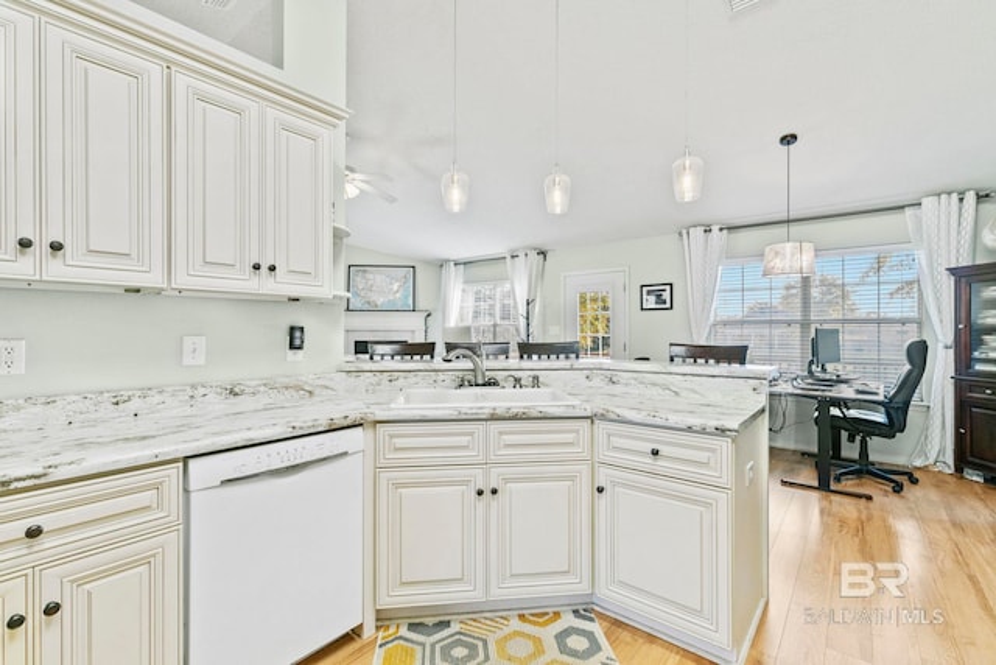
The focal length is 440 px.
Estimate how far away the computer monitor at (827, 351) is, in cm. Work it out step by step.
Edge pixels: (823, 327), (823, 370)
True size ≈ 38.6 cm
Apparent size = 370 − 327 = 43 px
Distance from the camera = focal length × true size ÷ apparent size = 440 × 38.6 ÷ 43 = 395.0 cm
